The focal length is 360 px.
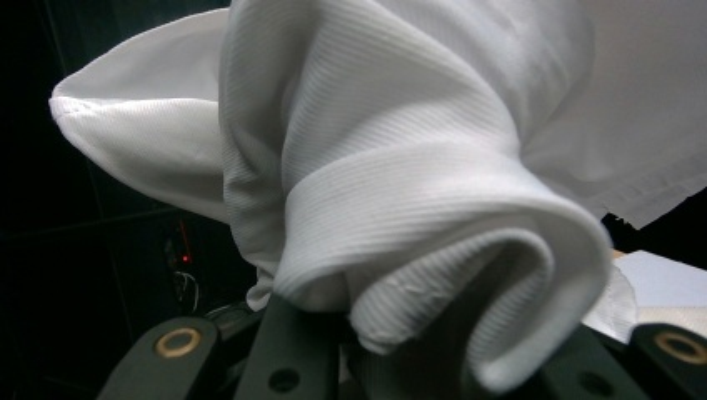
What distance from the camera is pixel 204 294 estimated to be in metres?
1.726

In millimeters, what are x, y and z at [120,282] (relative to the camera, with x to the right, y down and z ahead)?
(-761, 268, 1174)

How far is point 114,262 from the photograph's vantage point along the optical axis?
45.77 inches

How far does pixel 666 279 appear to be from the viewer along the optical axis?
552 mm

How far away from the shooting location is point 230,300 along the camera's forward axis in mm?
1711

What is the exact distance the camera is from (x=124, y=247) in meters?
1.183

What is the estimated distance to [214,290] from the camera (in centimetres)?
173.1

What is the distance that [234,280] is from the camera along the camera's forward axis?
171.7 cm

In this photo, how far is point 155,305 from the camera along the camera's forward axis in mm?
1272

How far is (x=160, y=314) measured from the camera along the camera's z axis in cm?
128.7
